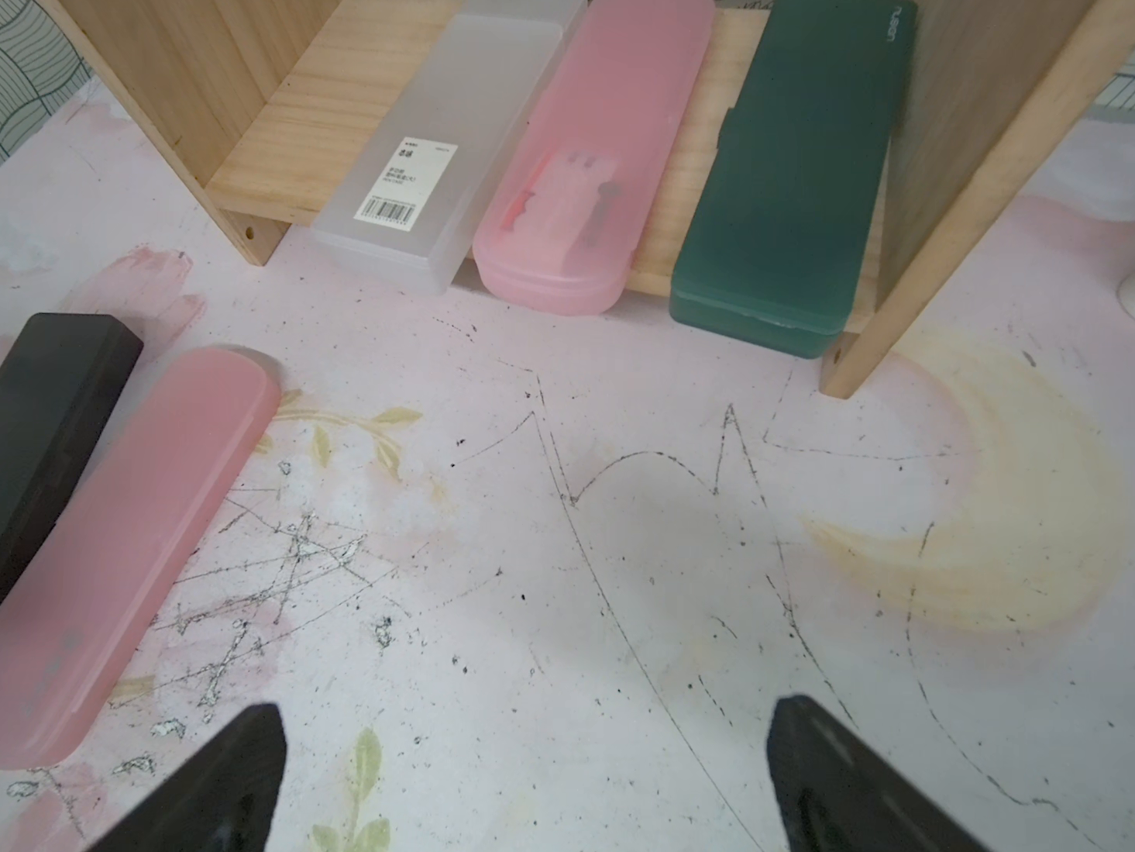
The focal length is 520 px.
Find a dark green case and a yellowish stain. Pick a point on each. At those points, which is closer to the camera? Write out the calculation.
Dark green case: pixel (768, 263), depth: about 21.1 cm
Yellowish stain: pixel (1016, 561), depth: about 23.6 cm
Comparison: 21.1 < 23.6
Closer: dark green case
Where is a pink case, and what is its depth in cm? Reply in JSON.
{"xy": [35, 677], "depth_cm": 25.2}
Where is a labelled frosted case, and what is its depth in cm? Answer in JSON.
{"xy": [397, 222], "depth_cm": 24.7}
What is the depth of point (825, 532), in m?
0.25
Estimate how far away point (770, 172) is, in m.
0.23
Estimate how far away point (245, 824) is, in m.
0.09
